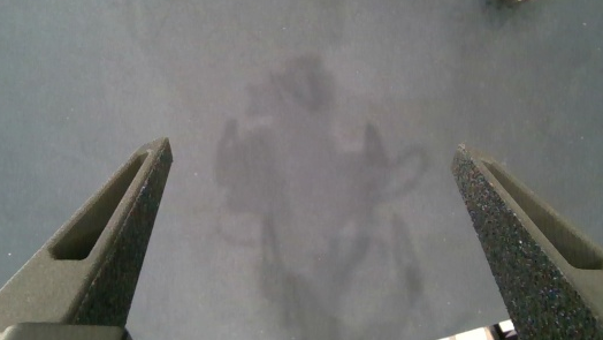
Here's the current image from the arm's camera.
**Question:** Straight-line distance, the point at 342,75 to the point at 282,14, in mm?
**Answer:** Approximately 60 mm.

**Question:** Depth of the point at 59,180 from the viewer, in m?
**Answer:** Close to 0.283 m.

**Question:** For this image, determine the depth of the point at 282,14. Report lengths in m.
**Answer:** Close to 0.260 m.

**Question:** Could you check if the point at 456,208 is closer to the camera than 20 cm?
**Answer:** No

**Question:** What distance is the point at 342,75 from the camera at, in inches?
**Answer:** Depth: 10.8 in.

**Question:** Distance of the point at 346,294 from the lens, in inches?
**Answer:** Depth: 12.6 in.

